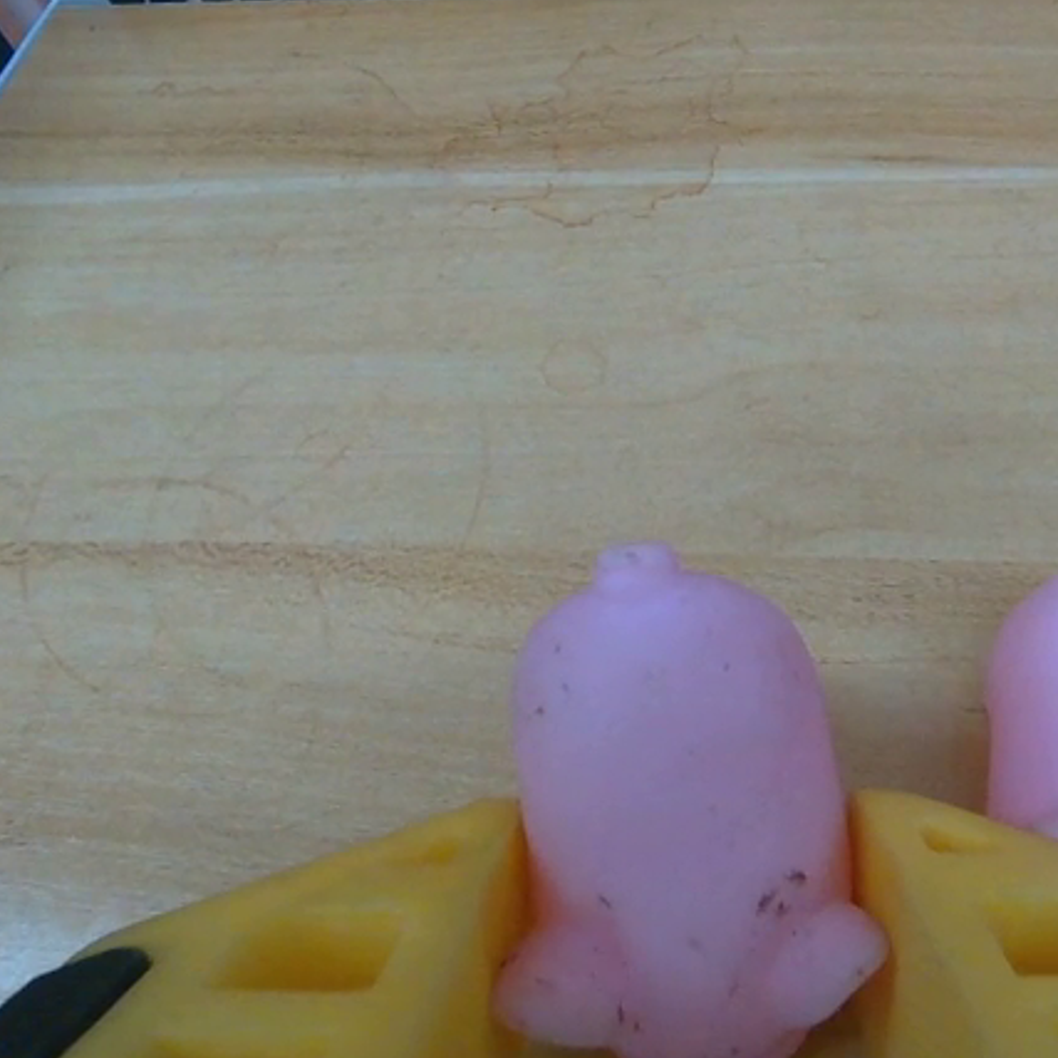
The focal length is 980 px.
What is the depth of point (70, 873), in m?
0.11
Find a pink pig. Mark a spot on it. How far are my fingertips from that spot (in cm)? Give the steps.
Where the fingertips would meet: at (687, 847), depth ≈ 9.3 cm
Pink pig: at (702, 935), depth ≈ 7.9 cm
Ahead = object depth − fingertip depth = 7.9 − 9.3 = -1.4 cm
Right of the fingertips ≈ 0.1 cm
Down from the fingertips ≈ 0.2 cm
Distance = √(ahead² + right² + down²) = √((-1.4)² + 0.1² + 0.2²) = 1.4 cm
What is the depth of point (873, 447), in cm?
13.3
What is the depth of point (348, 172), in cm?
17.0
